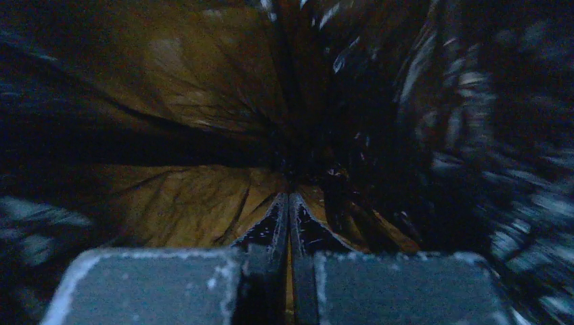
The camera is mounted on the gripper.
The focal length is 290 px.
- what is distance of pixel <350, 275> to the camera
A: 5.8 cm
B: 3.3 cm
- B
- Who's farther from the camera here, pixel <290, 210> or pixel <141, 277>?
A: pixel <290, 210>
B: pixel <141, 277>
- A
- How much is the distance from pixel <141, 277> to pixel <350, 275>?
A: 2.3 cm
B: 1.2 cm
- A
- What distance is pixel <238, 294> from the camera at?
A: 3.1 cm
B: 5.8 cm
- A
- What is the distance between pixel <493, 289> and pixel <336, 242>, measured point to point?
A: 5.1 cm
B: 2.8 cm
- A
- what depth is pixel <336, 242> at
A: 1.6 cm
B: 4.7 cm
C: 2.8 cm
D: 8.1 cm
- D
